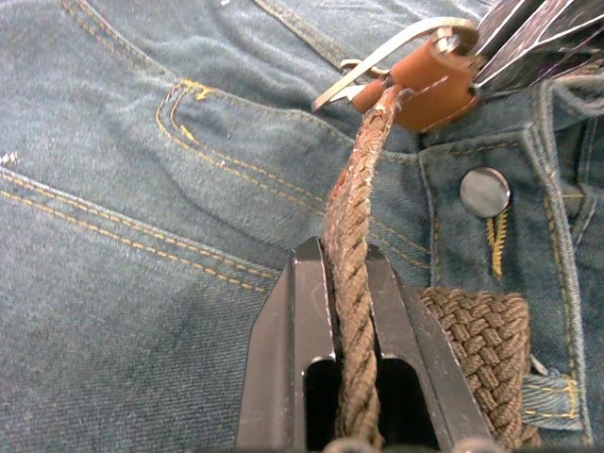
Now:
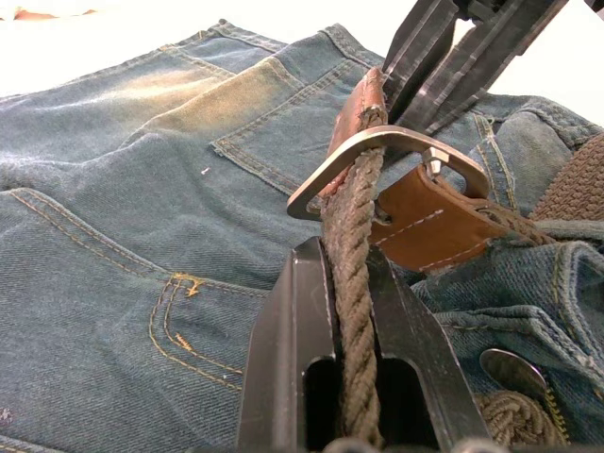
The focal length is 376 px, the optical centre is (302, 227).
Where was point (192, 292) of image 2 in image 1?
[200, 96]
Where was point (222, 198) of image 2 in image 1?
[239, 29]
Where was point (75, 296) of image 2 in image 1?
[84, 79]
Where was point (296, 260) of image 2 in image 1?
on the gripper
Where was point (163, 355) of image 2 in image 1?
[168, 136]
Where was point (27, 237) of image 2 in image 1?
[35, 15]
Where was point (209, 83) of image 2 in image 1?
out of view
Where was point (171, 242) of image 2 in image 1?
[184, 53]
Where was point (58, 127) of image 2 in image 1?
out of view
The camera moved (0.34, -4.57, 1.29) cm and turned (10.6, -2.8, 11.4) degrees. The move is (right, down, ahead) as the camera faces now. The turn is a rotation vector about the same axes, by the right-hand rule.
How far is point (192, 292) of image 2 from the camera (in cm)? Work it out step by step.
In image 1: (200, 96)
Lens distortion: small
Without the rotation = (200, 96) rotated by (-10.6, 2.8, -11.4) degrees = (207, 190)
Disparity in y = 190 - 292 = -102 px
Pixels from centre = 190 - 227 = -37 px
Depth = (focal length · move down - pixels from centre · move ahead) / disparity = (376 · (-4.57) - (-37) · 1.29) / (-102) = (-1718.32 - (-47.73)) / (-102) = -1670.59 / (-102) = 16.4 cm
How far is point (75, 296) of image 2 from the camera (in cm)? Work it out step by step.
In image 1: (84, 79)
Lens distortion: small
Without the rotation = (84, 79) rotated by (-10.6, 2.8, -11.4) degrees = (100, 197)
Disparity in y = 197 - 296 = -99 px
Pixels from centre = 197 - 227 = -30 px
Depth = (focal length · move down - pixels from centre · move ahead) / disparity = (376 · (-4.57) - (-30) · 1.29) / (-99) = (-1718.32 - (-38.7)) / (-99) = -1679.62 / (-99) = 17.0 cm
